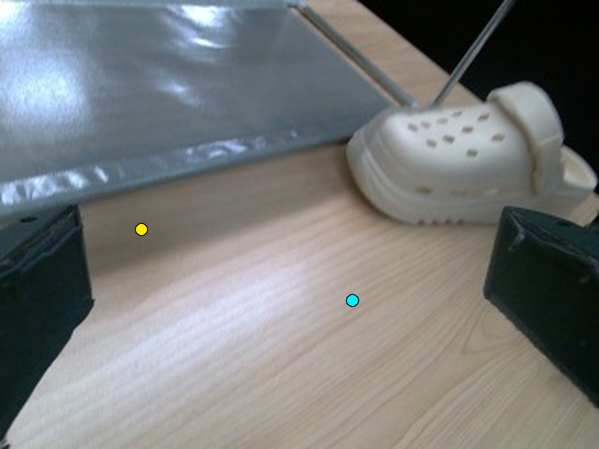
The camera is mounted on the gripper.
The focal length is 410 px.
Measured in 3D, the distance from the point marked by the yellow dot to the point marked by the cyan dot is 147 millimetres.
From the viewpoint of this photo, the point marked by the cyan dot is 279 millimetres away.
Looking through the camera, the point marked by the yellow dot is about 249 millimetres away.
